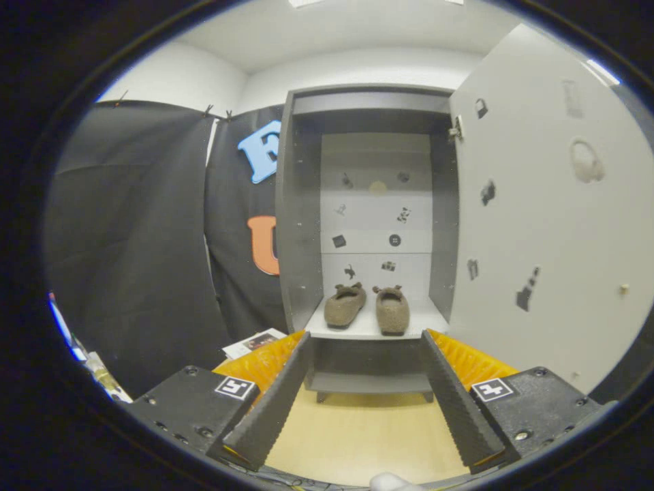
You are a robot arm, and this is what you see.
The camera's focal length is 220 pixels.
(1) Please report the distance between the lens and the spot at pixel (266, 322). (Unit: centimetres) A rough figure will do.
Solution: The spot at pixel (266, 322) sits about 93 centimetres away.
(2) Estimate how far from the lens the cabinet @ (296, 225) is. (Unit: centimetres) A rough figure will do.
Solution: The depth is 49 centimetres.
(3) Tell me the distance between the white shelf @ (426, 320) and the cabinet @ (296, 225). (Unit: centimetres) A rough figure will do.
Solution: ~41 centimetres
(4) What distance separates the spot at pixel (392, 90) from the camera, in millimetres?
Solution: Around 338 millimetres.
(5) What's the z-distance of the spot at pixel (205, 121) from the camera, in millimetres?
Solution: Approximately 786 millimetres.
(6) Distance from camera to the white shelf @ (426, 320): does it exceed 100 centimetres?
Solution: no
